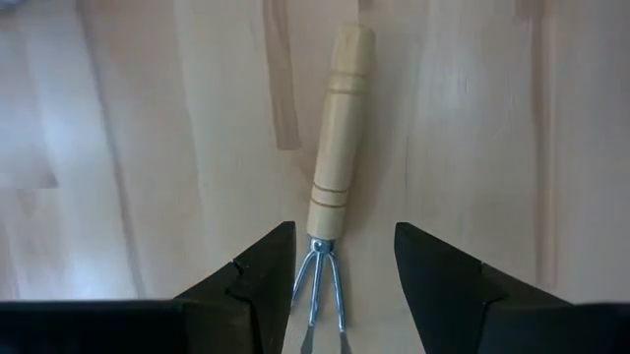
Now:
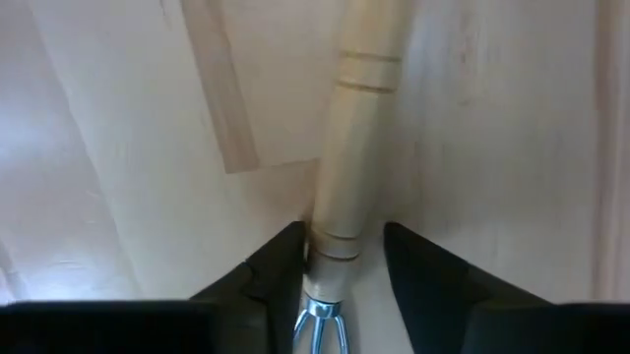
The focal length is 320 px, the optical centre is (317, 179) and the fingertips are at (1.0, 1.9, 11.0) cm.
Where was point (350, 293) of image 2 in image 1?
[343, 240]
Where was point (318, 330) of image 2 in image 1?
[318, 263]
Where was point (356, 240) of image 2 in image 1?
[344, 193]
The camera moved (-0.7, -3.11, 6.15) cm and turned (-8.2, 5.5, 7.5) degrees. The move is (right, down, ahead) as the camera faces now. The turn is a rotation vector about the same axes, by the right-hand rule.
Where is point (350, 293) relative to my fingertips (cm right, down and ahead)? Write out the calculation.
Same point in image 1: (343, 240)
Lens distortion: small
Without the rotation = (343, 240) rotated by (8.2, -5.5, -7.5) degrees = (317, 192)
Shift in y = 192 − 293 = -101 px
Pixels from centre = 192 − 179 = 13 px
Depth = (focal length × move down − pixels from centre × move ahead) ÷ shift = (320 × (-3.11) − 13 × 6.15) ÷ (-101) = (-995.2 − 79.95) ÷ (-101) = -1075.15 ÷ (-101) = 10.6 cm
Right of the camera = (x − centre x) × depth ÷ focal length = (350 − 317) × 10.6 ÷ 320 = 1.1 cm
Down from the camera = (y − centre y) × depth ÷ focal length = (293 − 179) × 10.6 ÷ 320 = 3.8 cm
Offset = (right, down, depth) − fingertips = (1.1, 3.8, 10.6) − (1.0, 1.9, 11.0) = (0.1, 1.9, -0.4) cm
Between the fingers? maybe
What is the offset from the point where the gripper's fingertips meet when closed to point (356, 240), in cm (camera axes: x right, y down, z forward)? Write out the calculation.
Same point in image 1: (344, 193)
Lens distortion: small
Without the rotation = (344, 193) rotated by (8.2, -5.5, -7.5) degrees = (312, 146)
Shift in y = 146 − 240 = -94 px
Pixels from centre = 146 − 179 = -33 px
Depth = (focal length × move down − pixels from centre × move ahead) ÷ shift = (320 × (-3.11) − (-33) × 6.15) ÷ (-94) = (-995.2 − (-202.95)) ÷ (-94) = -792.25 ÷ (-94) = 8.4 cm
Right of the camera = (x − centre x) × depth ÷ focal length = (356 − 317) × 8.4 ÷ 320 = 1.0 cm
Down from the camera = (y − centre y) × depth ÷ focal length = (240 − 179) × 8.4 ÷ 320 = 1.6 cm
Offset = (right, down, depth) − fingertips = (1.0, 1.6, 8.4) − (1.0, 1.9, 11.0) = (0.0, -0.3, -2.6) cm
Between the fingers? maybe
